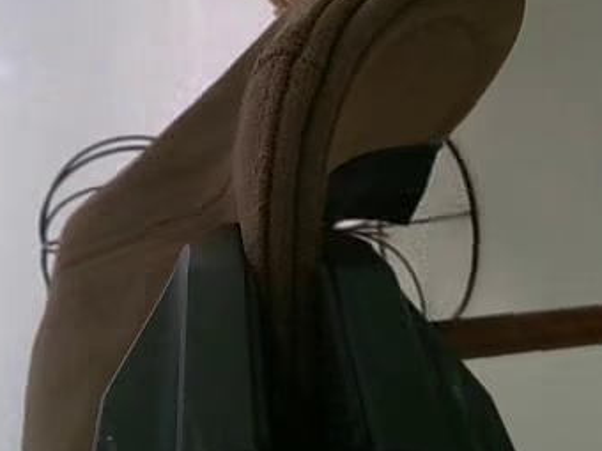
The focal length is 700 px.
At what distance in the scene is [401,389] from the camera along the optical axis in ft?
0.216

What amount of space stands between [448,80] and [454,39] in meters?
0.010

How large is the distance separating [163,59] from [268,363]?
64.3cm

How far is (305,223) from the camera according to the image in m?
0.079

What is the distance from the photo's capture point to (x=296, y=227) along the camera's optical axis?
0.258ft

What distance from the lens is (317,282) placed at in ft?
0.255

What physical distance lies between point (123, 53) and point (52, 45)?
0.070 metres

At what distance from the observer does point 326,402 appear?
71 millimetres

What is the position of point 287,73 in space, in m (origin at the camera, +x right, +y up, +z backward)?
(-0.002, 0.018, -0.083)

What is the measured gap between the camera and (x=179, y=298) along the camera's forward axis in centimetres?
7.3

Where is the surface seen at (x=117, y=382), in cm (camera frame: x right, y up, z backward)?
(-1.8, -1.5, -6.6)

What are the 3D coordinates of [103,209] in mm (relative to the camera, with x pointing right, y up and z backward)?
(-45, 3, -154)

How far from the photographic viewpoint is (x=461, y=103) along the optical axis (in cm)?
13.5

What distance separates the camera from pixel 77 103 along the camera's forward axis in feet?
2.199

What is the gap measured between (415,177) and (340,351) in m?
0.071

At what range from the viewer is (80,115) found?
2.215 feet

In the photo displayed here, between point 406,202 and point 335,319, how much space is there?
2.60 inches
